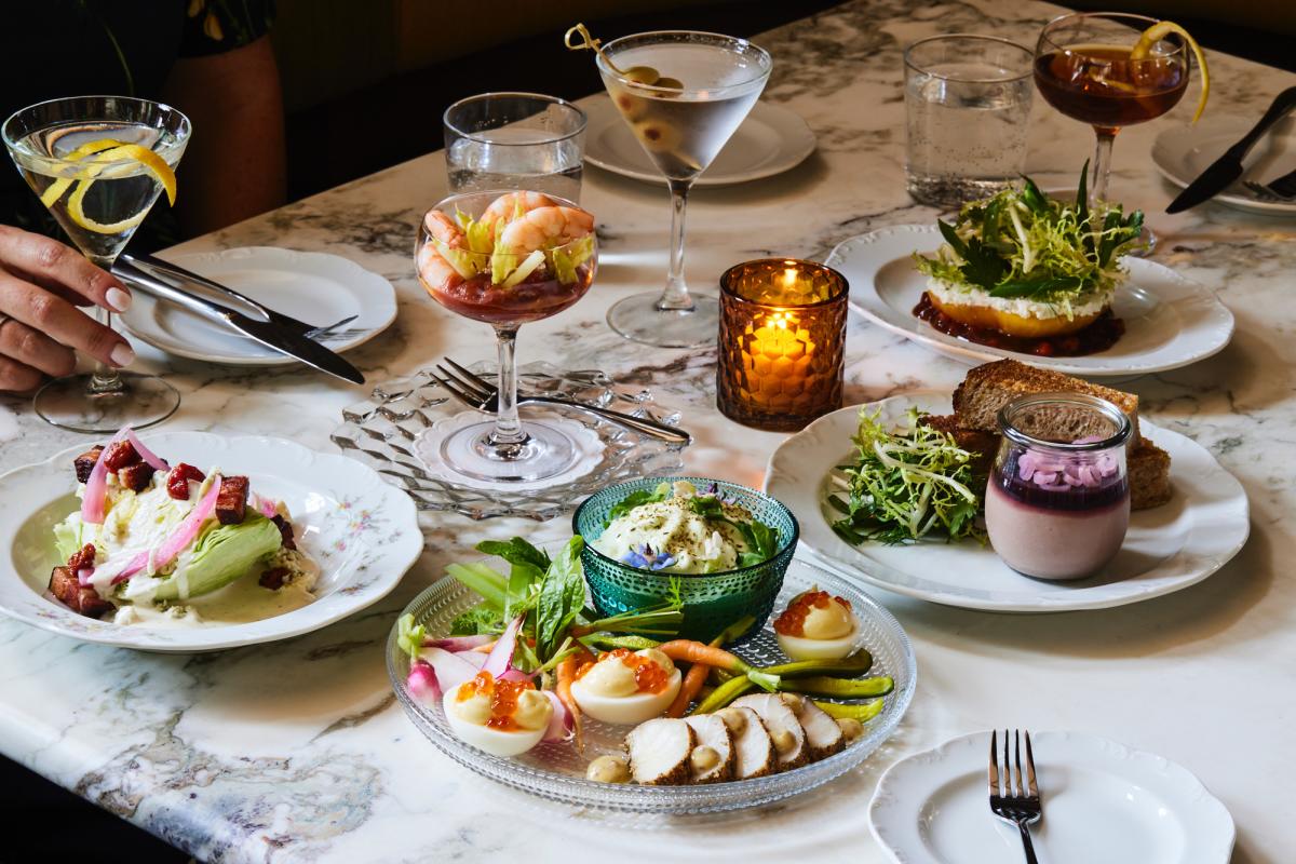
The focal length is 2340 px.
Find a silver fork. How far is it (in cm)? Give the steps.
Pixel: (490, 402)
Opposite edges: (433, 376), (692, 437)
Apparent size = sqrt((692 - 433)^2 + (437 - 376)^2) = 266 px
Physical size ≈ 16.5 cm
Depth = focal length * physical size / apparent size = 2340 * 16.5 / 266 = 145.2 cm
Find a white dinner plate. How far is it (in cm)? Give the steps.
Pixel: (974, 567)
Opposite edges: (765, 489), (1239, 548)
Apparent size = sqrt((1239 - 765)^2 + (548 - 489)^2) = 478 px
Physical size ≈ 26.6 cm
Depth = focal length * physical size / apparent size = 2340 * 26.6 / 478 = 130.2 cm
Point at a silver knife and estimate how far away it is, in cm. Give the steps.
Pixel: (242, 324)
Opposite edges: (112, 265), (362, 376)
Apparent size = sqrt((362 - 112)^2 + (376 - 265)^2) = 274 px
Physical size ≈ 17.2 cm
Depth = focal length * physical size / apparent size = 2340 * 17.2 / 274 = 146.9 cm
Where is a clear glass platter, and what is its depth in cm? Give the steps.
Pixel: (605, 739)
Opposite edges: (422, 731), (913, 696)
Apparent size = sqrt((913 - 422)^2 + (731 - 696)^2) = 492 px
Physical size ≈ 23.6 cm
Depth = focal length * physical size / apparent size = 2340 * 23.6 / 492 = 112.2 cm
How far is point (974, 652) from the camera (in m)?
1.231
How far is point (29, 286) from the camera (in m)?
1.419
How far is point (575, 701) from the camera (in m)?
1.138
